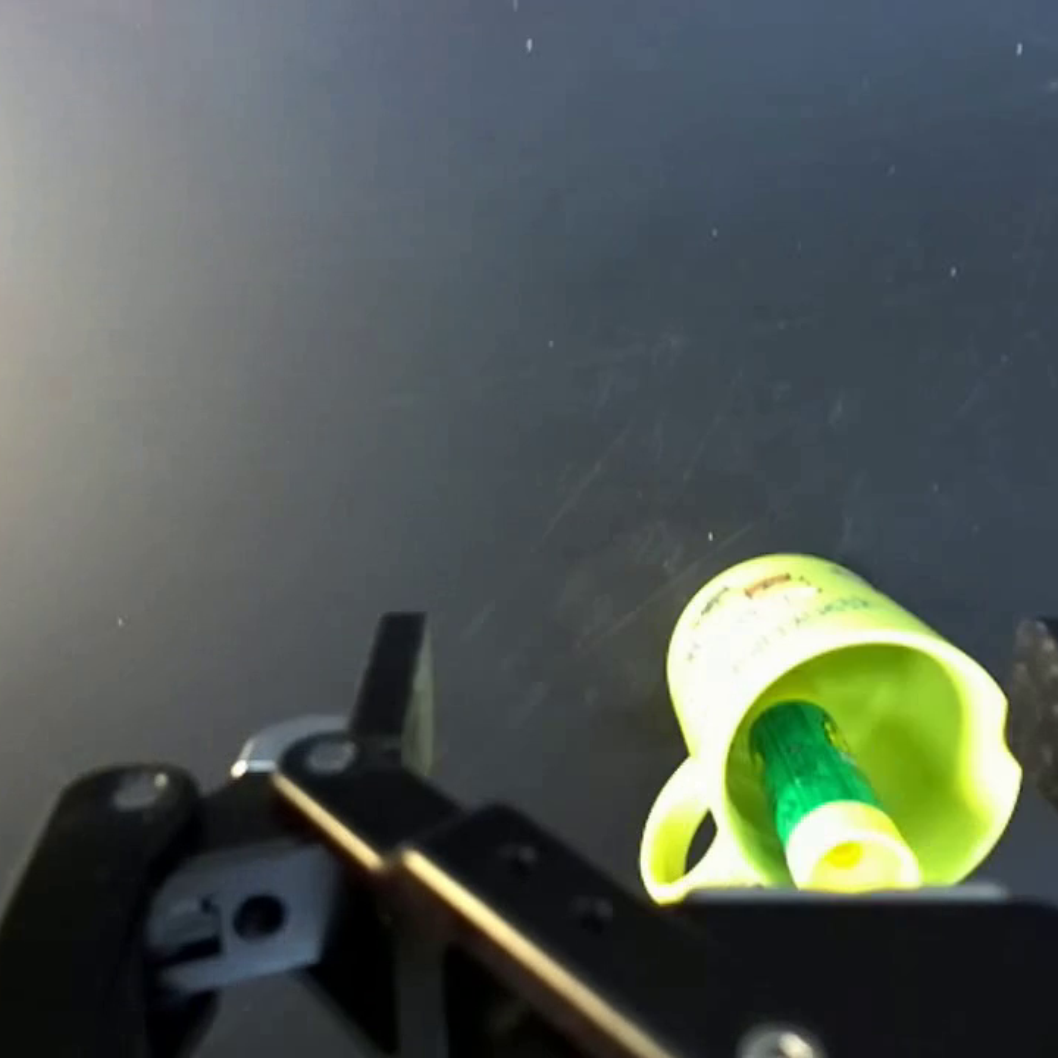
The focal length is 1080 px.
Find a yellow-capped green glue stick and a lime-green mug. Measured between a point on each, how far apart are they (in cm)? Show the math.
Yellow-capped green glue stick: at (848, 854), depth ≈ 28.2 cm
Lime-green mug: at (789, 629), depth ≈ 30.7 cm
Difference across the image ≈ 5.7 cm
Depth difference = 30.7 - 28.2 = 2.5 cm
Total distance = sqrt(difference across the image^2 + depth difference^2) = sqrt(5.7^2 + 2.5^2) = 6.2 cm
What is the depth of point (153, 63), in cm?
34.6
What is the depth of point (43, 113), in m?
0.349
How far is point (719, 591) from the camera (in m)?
0.373
